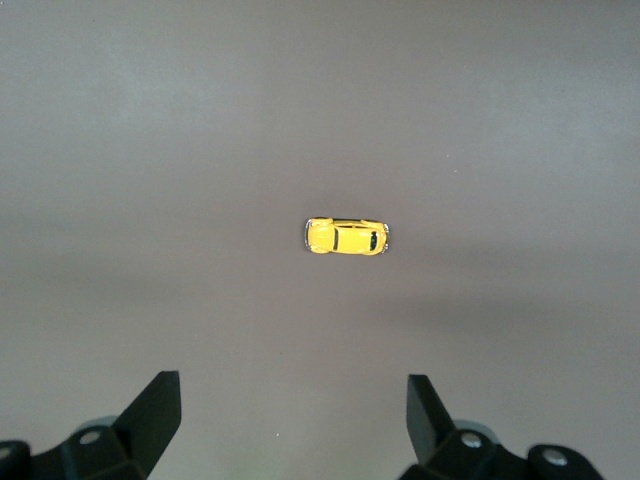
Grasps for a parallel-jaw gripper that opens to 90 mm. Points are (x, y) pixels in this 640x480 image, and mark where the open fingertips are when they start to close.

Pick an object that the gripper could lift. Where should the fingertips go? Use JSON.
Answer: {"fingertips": [[345, 256], [347, 212]]}

